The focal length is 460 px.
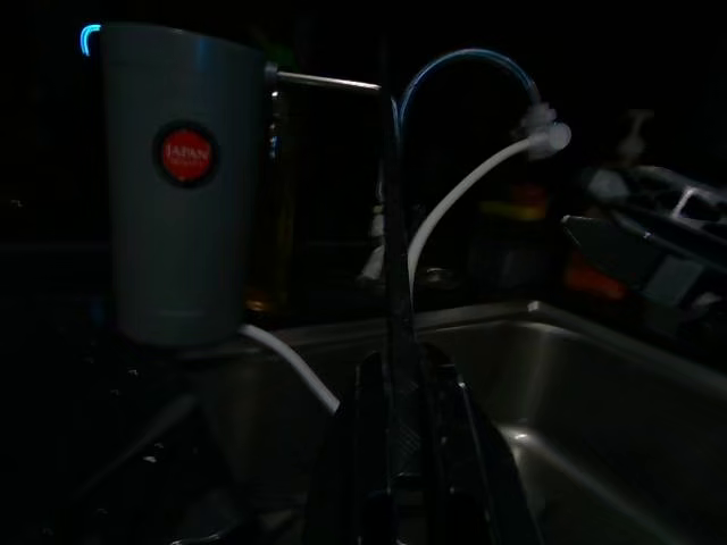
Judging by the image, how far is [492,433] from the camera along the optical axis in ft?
0.255

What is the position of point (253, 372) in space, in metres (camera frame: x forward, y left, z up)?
(0.436, 0.109, -0.096)

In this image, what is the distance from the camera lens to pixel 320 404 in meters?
0.483

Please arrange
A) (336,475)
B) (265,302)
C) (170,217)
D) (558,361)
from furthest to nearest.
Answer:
(558,361) > (265,302) > (170,217) > (336,475)

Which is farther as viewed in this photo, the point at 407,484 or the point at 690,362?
the point at 690,362

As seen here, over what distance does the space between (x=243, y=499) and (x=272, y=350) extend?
0.226 meters

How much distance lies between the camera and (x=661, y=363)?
1.829ft

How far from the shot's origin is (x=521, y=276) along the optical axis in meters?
0.711

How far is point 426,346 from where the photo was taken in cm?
10.2

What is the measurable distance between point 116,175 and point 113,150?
18 mm

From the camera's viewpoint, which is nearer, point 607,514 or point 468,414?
point 468,414

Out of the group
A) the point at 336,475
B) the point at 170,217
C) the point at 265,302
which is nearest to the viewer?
the point at 336,475

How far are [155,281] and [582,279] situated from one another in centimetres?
60.1

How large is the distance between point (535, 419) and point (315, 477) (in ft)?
2.163

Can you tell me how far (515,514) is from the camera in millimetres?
65

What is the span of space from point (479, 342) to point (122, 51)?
1.641ft

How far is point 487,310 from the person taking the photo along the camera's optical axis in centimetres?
63.9

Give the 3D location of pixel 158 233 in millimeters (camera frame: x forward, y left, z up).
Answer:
(353, 162, 30)

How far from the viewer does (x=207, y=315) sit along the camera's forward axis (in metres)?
0.388

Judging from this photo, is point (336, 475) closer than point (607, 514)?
Yes

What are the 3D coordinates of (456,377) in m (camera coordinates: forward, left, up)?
(0.091, -0.017, -0.021)

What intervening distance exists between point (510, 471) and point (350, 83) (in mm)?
369

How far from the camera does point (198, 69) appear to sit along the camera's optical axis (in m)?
0.331
